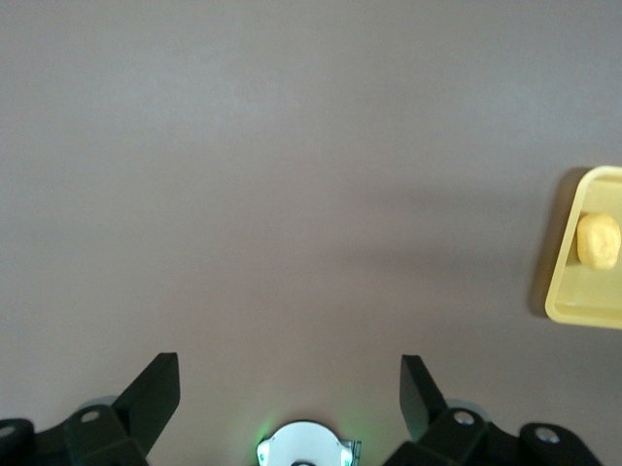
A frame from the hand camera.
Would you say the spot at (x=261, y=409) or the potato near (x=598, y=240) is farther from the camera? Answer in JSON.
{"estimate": "spot at (x=261, y=409)"}

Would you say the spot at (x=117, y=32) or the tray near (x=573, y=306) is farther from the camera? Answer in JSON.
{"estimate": "tray near (x=573, y=306)"}

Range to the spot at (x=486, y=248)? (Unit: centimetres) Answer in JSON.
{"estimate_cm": 61.2}

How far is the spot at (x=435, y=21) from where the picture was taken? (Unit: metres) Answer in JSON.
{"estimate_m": 0.529}

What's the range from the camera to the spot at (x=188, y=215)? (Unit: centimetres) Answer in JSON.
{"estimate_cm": 61.5}

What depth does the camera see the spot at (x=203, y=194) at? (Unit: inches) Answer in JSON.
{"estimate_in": 23.8}

